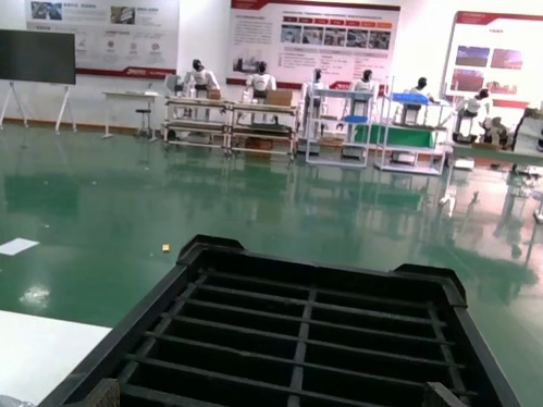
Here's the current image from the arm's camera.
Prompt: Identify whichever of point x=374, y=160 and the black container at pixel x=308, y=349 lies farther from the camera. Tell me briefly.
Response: Probably point x=374, y=160.

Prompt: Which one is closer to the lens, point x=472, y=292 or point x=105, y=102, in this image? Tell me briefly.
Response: Point x=472, y=292, it seems.

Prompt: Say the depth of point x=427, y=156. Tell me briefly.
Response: Around 5.63 metres.

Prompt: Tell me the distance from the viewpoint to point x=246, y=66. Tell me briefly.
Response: 5.96 metres, roughly.

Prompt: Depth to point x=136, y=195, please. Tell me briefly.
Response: Somewhere near 3.74 metres.

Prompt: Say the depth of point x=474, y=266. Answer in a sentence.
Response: Its depth is about 2.87 metres.

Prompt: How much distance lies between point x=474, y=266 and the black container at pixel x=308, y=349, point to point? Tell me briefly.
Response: About 2.79 metres.

